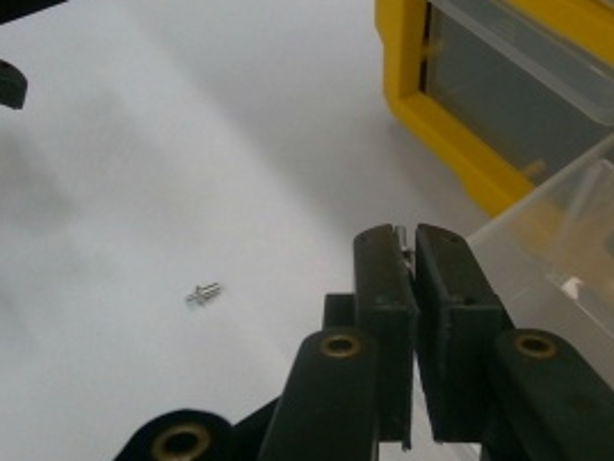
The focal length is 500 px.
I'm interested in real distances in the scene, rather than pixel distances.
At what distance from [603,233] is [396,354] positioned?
0.13 m

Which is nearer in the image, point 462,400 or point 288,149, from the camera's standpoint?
point 462,400

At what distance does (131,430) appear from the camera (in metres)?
0.22

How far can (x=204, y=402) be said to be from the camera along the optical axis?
22.2 centimetres

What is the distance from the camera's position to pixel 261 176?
0.29 metres

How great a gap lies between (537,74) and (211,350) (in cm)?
18.3

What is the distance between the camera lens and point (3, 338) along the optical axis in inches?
9.92

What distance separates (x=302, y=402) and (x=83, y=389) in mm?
205

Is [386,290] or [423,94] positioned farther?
[423,94]

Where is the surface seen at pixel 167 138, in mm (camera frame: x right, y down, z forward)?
(-84, -56, 314)

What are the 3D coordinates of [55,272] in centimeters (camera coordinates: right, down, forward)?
(-12.9, 2.2, 27.0)

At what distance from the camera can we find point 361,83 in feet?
1.06

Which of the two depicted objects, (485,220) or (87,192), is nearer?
(485,220)

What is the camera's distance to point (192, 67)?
1.145 ft

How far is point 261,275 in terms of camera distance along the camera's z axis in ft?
0.83

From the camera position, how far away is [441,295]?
79mm

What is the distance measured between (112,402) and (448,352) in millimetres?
195
